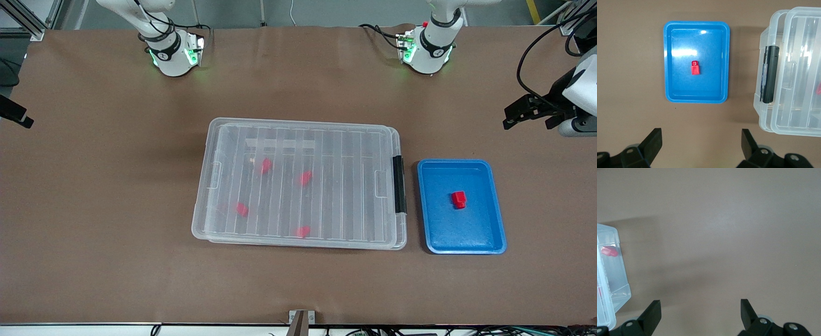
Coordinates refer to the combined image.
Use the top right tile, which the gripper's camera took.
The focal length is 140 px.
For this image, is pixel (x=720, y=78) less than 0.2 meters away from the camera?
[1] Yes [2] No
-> [2] No
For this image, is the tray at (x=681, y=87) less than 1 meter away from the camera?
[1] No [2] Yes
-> [2] Yes
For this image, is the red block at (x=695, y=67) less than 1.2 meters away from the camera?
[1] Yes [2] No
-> [1] Yes
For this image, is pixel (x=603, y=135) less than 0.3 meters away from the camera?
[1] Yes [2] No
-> [2] No
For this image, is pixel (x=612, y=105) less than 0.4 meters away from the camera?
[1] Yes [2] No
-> [2] No
